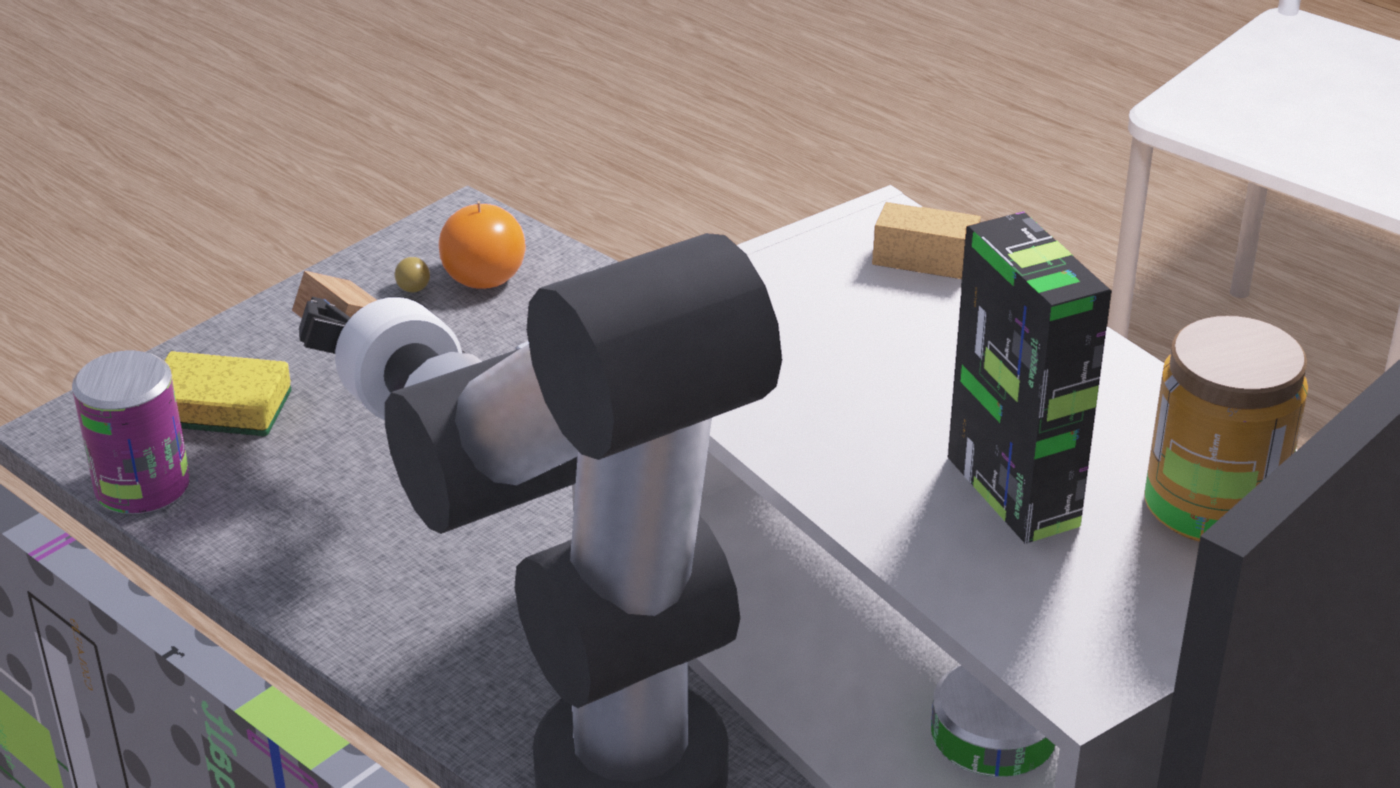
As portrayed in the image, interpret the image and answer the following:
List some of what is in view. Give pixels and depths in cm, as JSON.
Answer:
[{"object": "can", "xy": [131, 432], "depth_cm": 164.0}, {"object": "box", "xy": [921, 239], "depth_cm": 154.1}]

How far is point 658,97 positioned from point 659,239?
458 mm

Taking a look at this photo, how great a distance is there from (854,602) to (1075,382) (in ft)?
1.250

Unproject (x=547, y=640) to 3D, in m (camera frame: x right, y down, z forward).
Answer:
(-0.095, 0.154, 1.360)

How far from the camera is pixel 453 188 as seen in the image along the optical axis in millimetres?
3485

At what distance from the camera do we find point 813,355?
1475 mm

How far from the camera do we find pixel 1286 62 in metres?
2.843

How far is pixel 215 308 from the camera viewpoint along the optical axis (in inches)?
126.33

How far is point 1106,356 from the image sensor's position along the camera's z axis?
1473mm

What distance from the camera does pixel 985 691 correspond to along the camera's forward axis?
1459 mm

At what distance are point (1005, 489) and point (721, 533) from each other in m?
0.373

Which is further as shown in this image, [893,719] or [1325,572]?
[893,719]

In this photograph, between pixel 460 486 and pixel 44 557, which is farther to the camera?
pixel 460 486

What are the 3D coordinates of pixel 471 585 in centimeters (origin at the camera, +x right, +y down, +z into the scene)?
(-17.1, 14.3, 162.2)

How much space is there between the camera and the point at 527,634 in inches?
54.72

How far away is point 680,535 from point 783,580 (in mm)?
331

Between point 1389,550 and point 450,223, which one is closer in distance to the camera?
point 1389,550

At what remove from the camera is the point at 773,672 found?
1525mm
